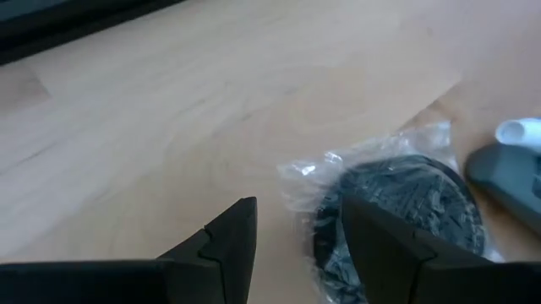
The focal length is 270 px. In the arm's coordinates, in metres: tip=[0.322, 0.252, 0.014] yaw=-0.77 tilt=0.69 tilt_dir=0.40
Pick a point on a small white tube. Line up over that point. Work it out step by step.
Small white tube: at (517, 132)
Spot straight below the gripper: (284, 205)
Offset right in the picture ≈ 0.131 m
Offset up in the picture ≈ 0.042 m
Picture right, in the arm's axes = (cos(yaw), sin(yaw)) = (cos(-0.77), sin(-0.77)) = (0.718, -0.696)
Picture up, in the arm's axes = (-sin(yaw), cos(yaw)) = (0.696, 0.718)
Move = offset right × picture right + offset up × picture up = 0.131 × (0.718, -0.696) + 0.042 × (0.696, 0.718) = (0.123, -0.061) m
New position = tip + move = (0.322, 0.252) + (0.123, -0.061) = (0.445, 0.191) m
Length of the move = √(0.123² + (-0.061)²) = 0.137 m
Lined up before moving (within 0.02 m)? 0.137 ≥ 0.02, so no
